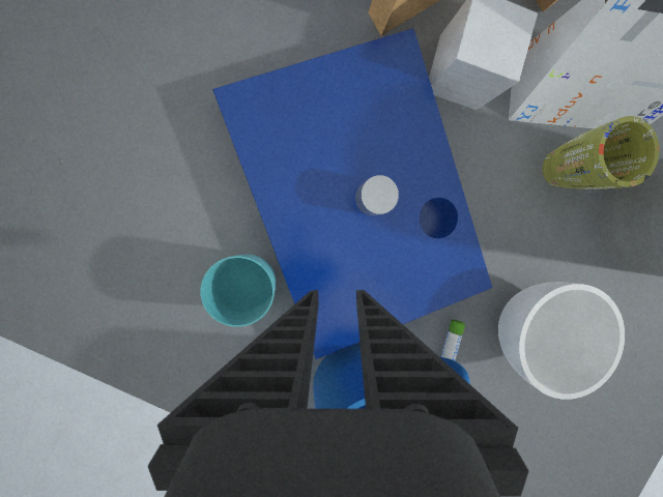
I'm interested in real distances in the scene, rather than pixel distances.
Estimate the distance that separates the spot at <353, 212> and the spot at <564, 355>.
Approx. 213 millimetres
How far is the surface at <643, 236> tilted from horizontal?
Approx. 89 deg
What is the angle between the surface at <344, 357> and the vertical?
Approx. 1 deg
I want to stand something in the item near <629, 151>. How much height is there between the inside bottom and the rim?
Approx. 49 millimetres
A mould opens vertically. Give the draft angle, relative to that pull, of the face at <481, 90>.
Approx. 0 deg
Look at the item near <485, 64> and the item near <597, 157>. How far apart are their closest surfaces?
Approx. 66 millimetres
